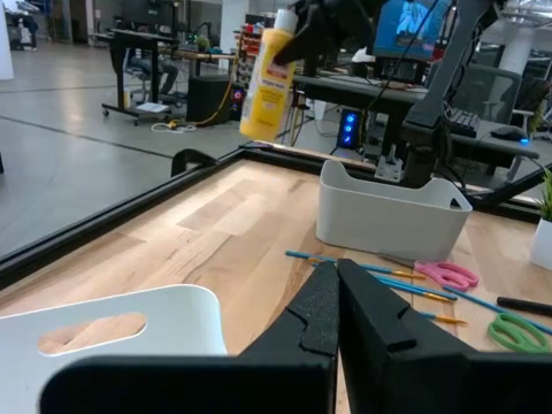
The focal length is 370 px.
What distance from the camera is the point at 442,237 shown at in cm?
46.2

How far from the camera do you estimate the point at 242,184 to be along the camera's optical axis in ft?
2.171

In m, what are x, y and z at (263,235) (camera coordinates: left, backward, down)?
(0.015, -0.500, 0.038)

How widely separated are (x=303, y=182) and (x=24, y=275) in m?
0.469

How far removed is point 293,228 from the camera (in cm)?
52.9

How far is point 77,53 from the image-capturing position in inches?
236.46

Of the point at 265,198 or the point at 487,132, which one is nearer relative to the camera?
the point at 265,198

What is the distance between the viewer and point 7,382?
20.7cm

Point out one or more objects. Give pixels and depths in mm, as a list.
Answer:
- yellow-orange bottle (267, 82): 475 mm

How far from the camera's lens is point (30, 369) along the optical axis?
0.216 meters

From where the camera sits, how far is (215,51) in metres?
4.728

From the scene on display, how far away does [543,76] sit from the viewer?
3.897m

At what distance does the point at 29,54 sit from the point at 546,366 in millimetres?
7331

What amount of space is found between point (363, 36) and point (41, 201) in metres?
2.561

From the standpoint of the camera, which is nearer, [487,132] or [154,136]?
[487,132]

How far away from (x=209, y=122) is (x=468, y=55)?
4.410 metres

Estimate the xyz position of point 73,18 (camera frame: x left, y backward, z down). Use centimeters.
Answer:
(284.2, -539.5, -264.1)

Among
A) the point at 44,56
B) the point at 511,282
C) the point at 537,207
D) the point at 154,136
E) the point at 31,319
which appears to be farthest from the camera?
the point at 44,56
